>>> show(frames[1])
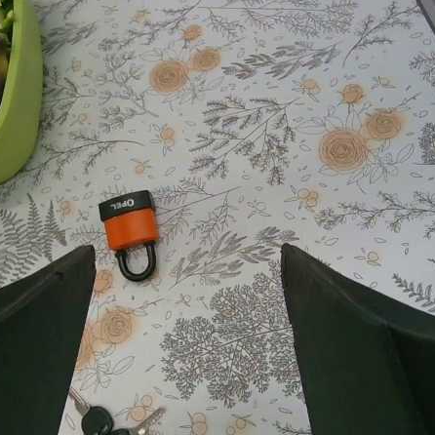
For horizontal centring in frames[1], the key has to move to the right.
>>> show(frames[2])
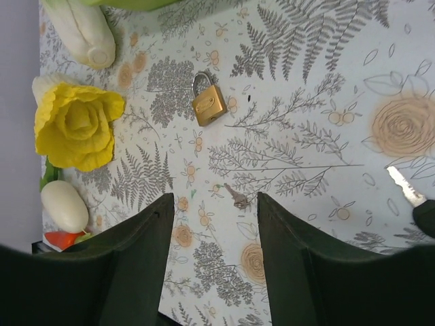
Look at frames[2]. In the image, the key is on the right.
